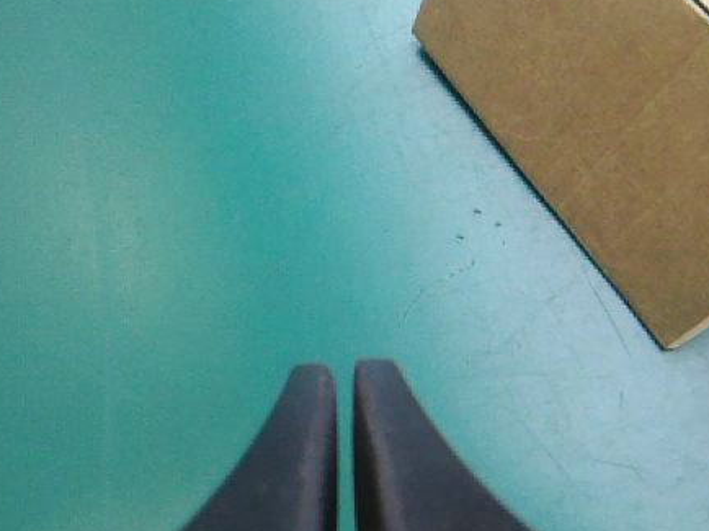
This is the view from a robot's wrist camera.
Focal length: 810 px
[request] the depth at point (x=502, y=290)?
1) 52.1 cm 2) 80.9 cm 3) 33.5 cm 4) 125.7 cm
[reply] 3)
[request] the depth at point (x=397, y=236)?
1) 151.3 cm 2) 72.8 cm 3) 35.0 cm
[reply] 3)
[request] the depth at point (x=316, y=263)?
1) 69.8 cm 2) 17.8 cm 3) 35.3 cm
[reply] 3)
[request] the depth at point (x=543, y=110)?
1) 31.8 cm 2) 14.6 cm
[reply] 1)
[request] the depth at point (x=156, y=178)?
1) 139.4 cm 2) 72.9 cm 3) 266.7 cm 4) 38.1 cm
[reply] 4)
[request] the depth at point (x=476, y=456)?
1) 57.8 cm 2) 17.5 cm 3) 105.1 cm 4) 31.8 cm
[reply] 4)
